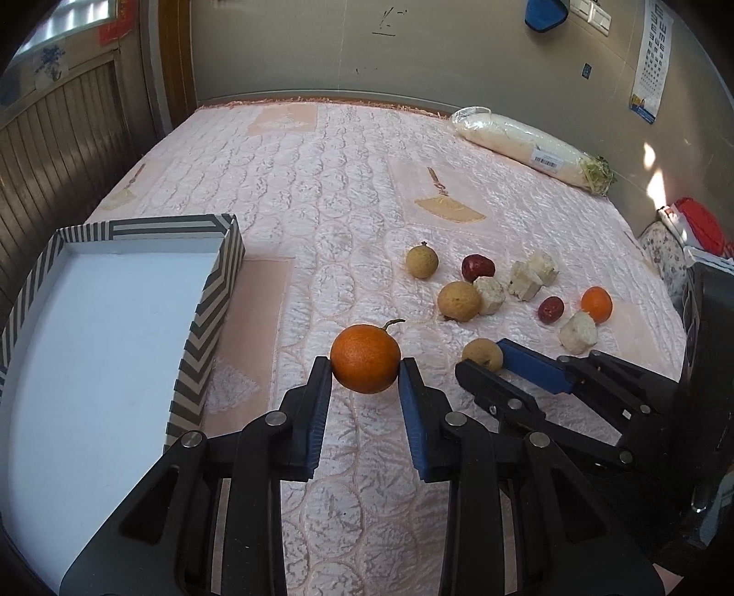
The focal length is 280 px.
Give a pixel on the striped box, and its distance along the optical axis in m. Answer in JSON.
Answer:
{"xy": [220, 284], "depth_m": 0.150}

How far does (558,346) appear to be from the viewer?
17.8 cm

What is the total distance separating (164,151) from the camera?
0.988ft

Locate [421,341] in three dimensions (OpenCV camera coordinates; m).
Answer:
(0.036, 0.026, 0.173)

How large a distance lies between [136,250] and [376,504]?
25.3 cm

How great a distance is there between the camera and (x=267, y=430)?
0.072m

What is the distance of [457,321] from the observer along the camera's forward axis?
0.605 feet

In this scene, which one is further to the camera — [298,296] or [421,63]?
[421,63]

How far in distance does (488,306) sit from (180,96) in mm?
761

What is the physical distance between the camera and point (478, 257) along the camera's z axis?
0.201 meters

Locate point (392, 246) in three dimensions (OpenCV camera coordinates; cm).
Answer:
(2.3, -4.2, 21.9)

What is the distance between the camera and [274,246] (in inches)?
8.01

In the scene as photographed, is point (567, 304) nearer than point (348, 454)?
No

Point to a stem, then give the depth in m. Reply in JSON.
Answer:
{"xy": [393, 322], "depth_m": 0.177}

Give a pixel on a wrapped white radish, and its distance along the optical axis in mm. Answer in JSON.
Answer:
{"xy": [527, 149], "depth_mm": 341}

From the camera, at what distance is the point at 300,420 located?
80mm

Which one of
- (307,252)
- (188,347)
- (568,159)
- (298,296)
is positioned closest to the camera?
(188,347)

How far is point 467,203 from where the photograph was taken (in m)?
0.273

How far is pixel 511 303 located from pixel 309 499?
193mm

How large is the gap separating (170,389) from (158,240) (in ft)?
0.388
